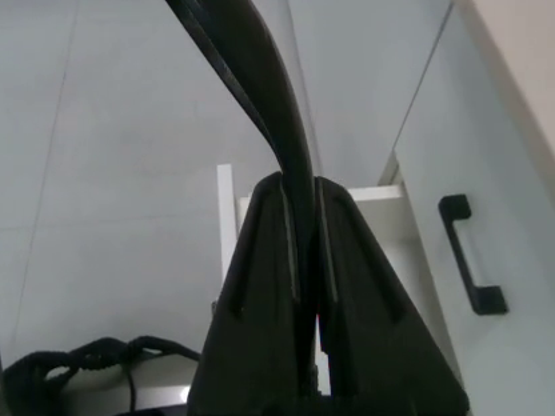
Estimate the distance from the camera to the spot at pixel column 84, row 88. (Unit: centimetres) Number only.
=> 132.9
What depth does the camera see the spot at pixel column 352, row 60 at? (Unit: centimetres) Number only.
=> 65.7
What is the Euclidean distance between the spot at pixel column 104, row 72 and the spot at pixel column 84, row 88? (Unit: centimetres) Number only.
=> 8.2
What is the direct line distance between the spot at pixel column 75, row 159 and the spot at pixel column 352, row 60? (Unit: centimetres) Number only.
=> 88.2
